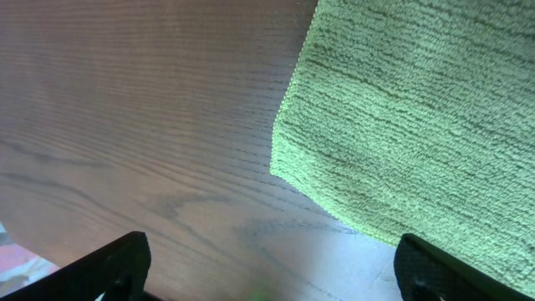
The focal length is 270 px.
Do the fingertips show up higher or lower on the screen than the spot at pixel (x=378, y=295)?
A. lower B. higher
B.
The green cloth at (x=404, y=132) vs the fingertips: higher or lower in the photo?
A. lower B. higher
B.
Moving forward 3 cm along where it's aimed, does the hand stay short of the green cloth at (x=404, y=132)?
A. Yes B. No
A.
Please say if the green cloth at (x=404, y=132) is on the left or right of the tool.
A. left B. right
B.
